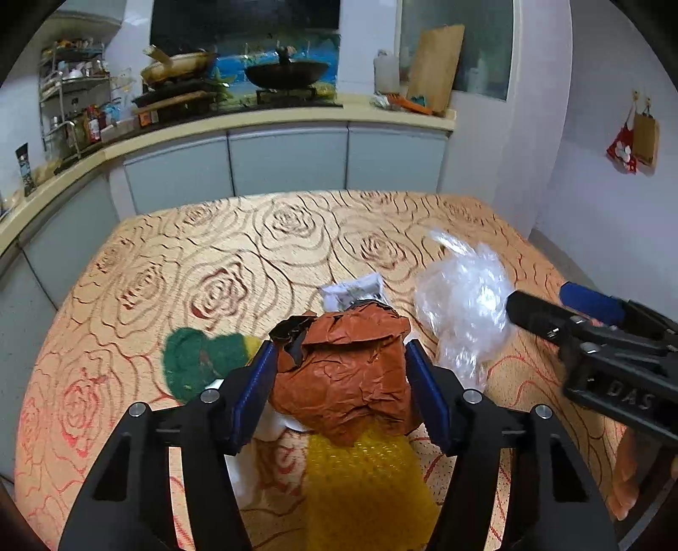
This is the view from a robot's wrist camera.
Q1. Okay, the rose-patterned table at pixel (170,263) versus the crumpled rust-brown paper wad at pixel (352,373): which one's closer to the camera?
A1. crumpled rust-brown paper wad

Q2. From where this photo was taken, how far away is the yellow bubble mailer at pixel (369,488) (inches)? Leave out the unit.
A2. 3.9

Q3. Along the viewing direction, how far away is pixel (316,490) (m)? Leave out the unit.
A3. 0.102

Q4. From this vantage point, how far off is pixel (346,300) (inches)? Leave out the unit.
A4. 7.0

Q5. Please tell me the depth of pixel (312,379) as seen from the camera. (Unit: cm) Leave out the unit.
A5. 11.1

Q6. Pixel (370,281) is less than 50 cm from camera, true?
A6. Yes

